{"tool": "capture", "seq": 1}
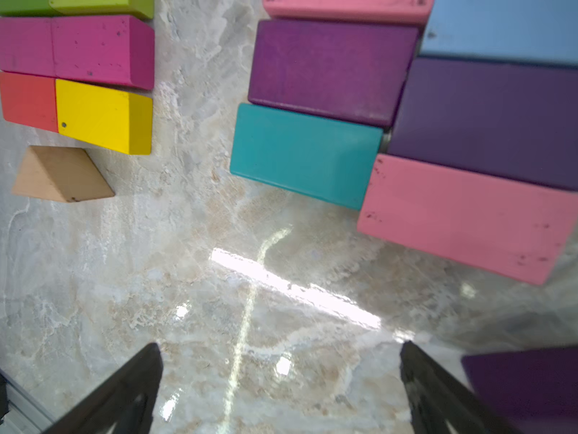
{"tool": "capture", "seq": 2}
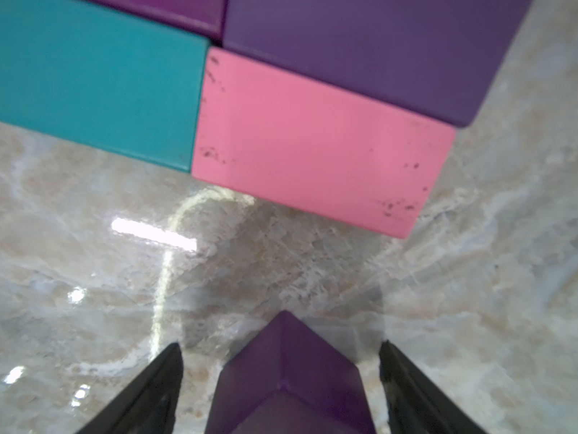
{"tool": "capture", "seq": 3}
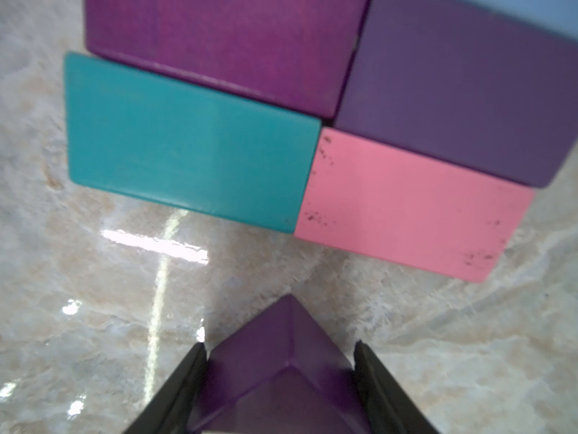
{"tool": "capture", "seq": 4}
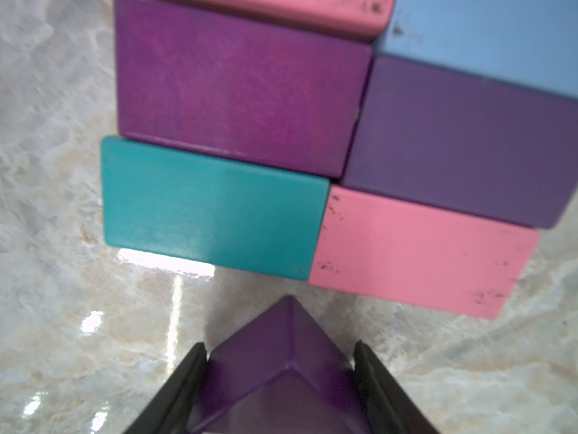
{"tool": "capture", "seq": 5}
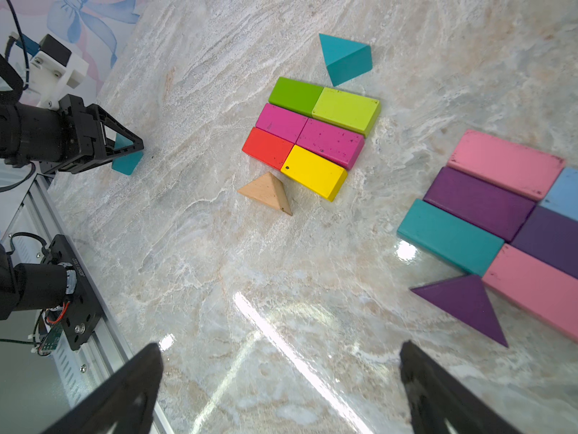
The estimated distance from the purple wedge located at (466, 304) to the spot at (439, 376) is 4.3 inches.
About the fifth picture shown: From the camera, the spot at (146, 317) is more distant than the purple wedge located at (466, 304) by 5.9 inches.
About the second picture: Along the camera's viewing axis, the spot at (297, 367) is 2.9 inches out.
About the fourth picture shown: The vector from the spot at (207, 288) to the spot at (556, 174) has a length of 4.4 inches.
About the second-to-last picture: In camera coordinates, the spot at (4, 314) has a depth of 3.7 inches.
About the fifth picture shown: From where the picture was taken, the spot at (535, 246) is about 6.4 inches away.
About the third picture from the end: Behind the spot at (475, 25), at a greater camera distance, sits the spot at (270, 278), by 1.4 inches.
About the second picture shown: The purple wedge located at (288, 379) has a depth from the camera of 2.7 inches.
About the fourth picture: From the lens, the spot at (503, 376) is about 4.2 inches away.
